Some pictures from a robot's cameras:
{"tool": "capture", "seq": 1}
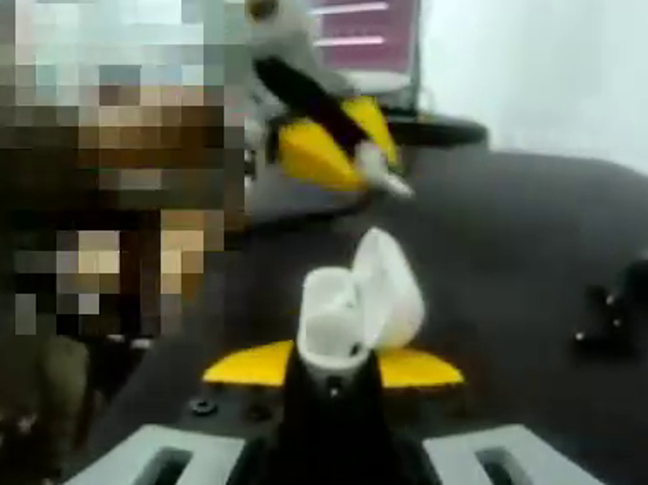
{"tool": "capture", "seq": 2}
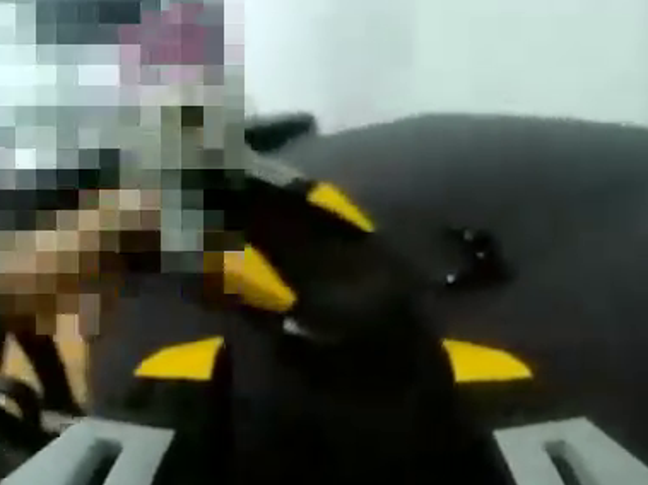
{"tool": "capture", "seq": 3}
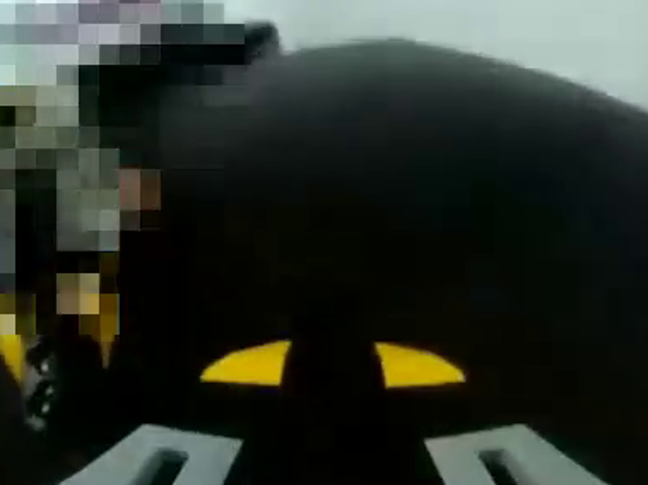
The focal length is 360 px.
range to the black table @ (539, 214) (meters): 0.187
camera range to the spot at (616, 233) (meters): 0.165
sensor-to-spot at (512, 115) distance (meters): 0.303
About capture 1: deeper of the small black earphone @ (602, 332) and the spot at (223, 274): spot at (223, 274)
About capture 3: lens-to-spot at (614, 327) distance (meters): 0.121
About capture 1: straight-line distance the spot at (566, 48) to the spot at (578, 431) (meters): 0.905
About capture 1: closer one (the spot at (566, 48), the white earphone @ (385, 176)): white earphone @ (385, 176)
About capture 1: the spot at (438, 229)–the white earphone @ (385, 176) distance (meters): 0.120
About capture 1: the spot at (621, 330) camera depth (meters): 0.134
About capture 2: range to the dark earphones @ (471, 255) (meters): 0.197
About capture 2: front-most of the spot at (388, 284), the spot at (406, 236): spot at (388, 284)
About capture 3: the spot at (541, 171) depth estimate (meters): 0.224
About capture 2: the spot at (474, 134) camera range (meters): 0.518
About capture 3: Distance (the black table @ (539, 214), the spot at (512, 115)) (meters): 0.167
